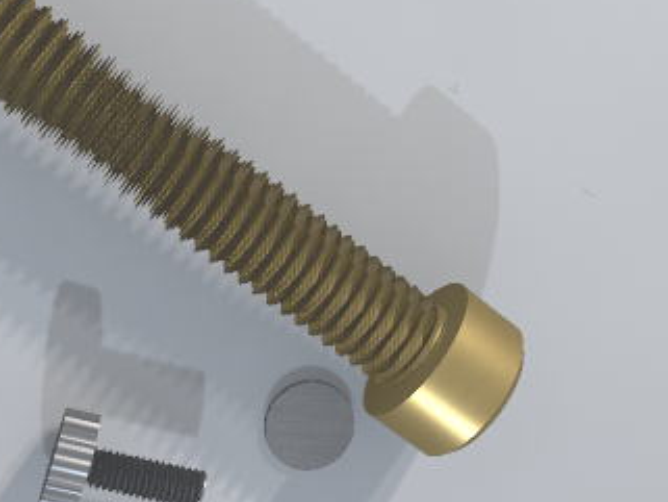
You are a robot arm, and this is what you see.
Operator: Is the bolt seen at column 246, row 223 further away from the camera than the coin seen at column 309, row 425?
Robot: No.
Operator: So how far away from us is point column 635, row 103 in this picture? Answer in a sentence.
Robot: In camera coordinates, point column 635, row 103 has a depth of 8.7 inches.
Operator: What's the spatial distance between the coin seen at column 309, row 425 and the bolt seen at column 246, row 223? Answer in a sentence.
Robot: The straight-line distance between the coin seen at column 309, row 425 and the bolt seen at column 246, row 223 is 2.0 inches.
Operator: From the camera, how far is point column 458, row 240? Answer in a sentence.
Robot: From the viewpoint of this photo, point column 458, row 240 is 8.5 inches away.
